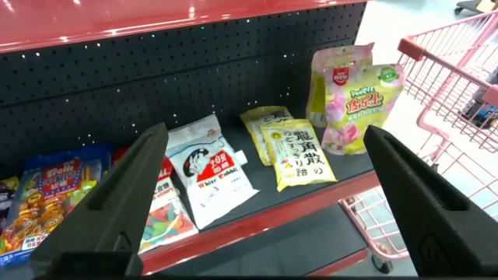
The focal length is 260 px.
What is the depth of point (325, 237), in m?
0.87
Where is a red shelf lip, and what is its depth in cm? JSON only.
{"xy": [40, 23], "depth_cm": 17.2}
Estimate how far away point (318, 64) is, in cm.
54.3
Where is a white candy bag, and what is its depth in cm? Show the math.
Position in the image: (199, 152)
Endpoints: (182, 181), (234, 152)
Apparent size = √((234 − 182)² + (181 − 152)²) = 60 px
True size ≈ 12.2 cm
Distance = focal length × true size ÷ apparent size = 260 × 12.2 ÷ 60 = 52.9 cm
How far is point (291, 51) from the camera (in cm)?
63.0
